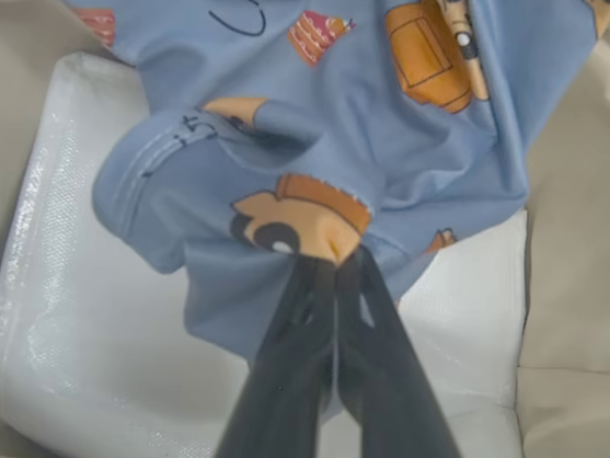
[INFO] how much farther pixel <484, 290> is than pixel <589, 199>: 53 millimetres
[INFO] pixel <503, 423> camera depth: 237 millimetres
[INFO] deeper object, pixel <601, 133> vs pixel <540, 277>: pixel <540, 277>
